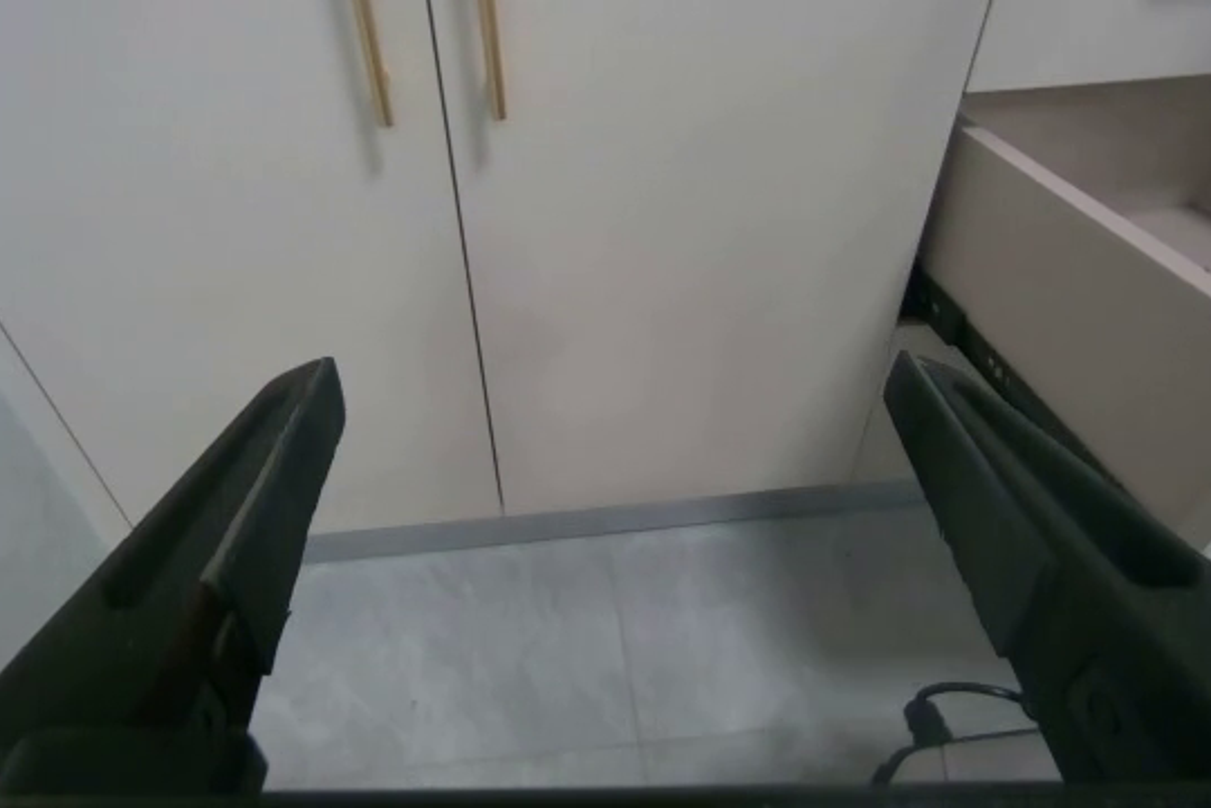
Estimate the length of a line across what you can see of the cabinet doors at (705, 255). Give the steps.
True span: about 40.7 cm
Endpoints: (476, 255), (911, 255)
Apparent span = 911 - 476 = 435 px
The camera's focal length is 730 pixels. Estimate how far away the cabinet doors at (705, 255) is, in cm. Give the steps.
Depth = focal length * true span / apparent span = 730 * 40.7 / 435 = 68.3 cm
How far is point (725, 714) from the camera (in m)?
0.785
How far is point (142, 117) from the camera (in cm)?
52.6
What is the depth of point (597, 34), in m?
0.528
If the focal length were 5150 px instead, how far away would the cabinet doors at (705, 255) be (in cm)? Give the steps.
Depth = focal length * true span / apparent span = 5150 * 40.7 / 435 = 481.9 cm
